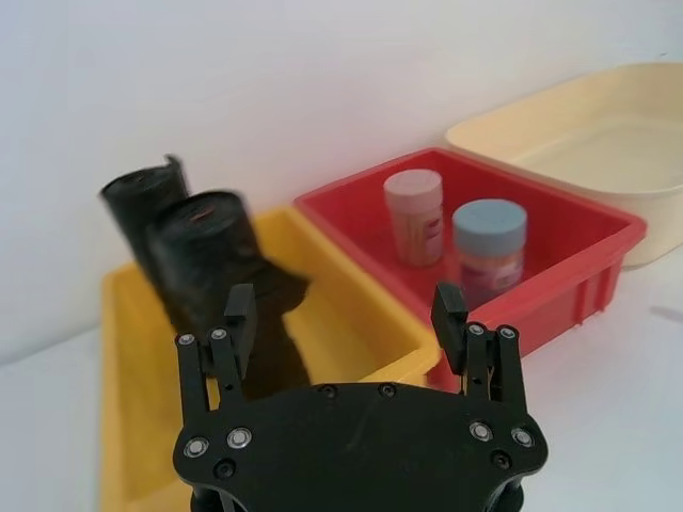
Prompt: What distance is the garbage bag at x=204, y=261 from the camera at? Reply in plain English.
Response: 18.2 centimeters, roughly.

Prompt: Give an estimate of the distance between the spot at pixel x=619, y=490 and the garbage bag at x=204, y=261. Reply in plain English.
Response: 24.4 centimeters or so.

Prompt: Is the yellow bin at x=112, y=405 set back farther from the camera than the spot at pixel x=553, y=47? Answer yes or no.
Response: No

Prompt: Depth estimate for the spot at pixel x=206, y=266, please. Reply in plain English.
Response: The camera is 18.3 centimeters from the spot at pixel x=206, y=266.

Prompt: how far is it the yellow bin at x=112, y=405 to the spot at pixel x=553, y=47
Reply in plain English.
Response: Estimated: 63.3 centimeters.

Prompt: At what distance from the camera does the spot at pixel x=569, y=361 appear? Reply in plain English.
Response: That's 29.3 centimeters.

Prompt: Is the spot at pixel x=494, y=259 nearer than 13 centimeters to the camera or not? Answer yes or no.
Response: No

